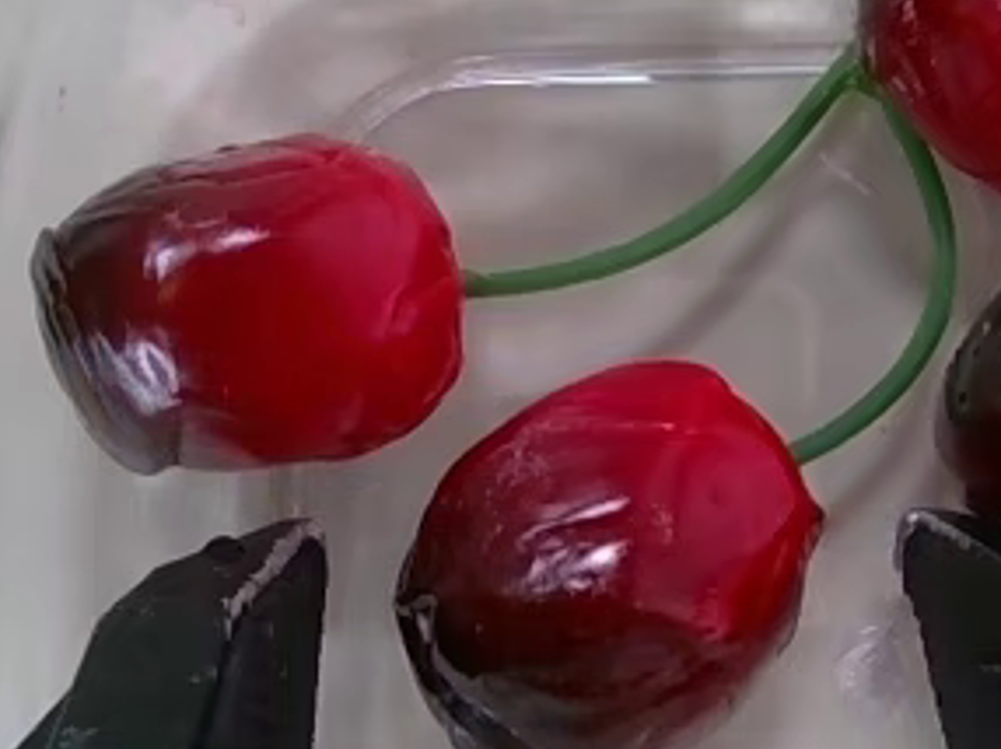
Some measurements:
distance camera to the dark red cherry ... 8.8 centimetres
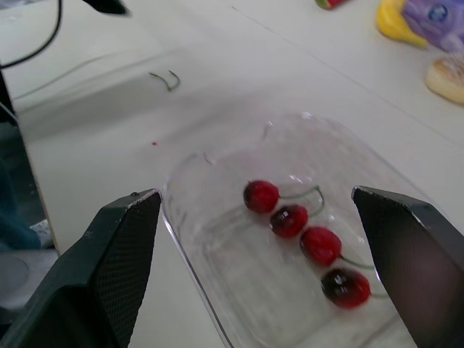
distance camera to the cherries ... 22.4 centimetres
